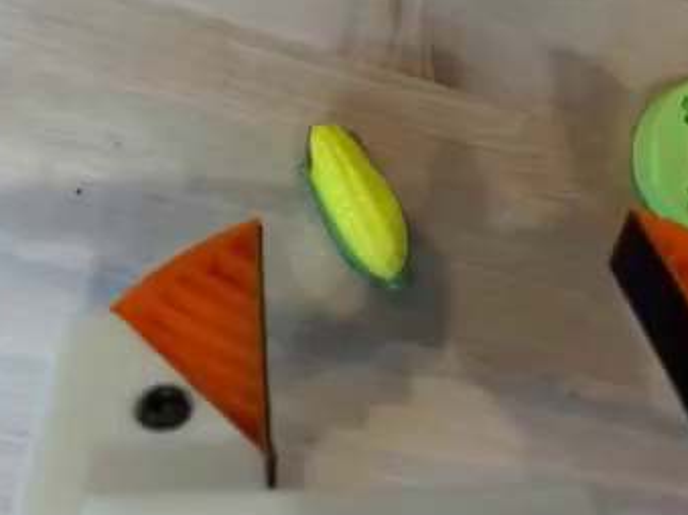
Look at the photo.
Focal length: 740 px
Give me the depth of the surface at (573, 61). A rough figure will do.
about 45 cm
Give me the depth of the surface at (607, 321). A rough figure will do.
about 45 cm
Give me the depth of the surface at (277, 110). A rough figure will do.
about 40 cm
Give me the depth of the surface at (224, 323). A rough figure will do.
about 17 cm
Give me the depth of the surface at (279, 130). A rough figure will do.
about 40 cm
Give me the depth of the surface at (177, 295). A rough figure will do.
about 17 cm
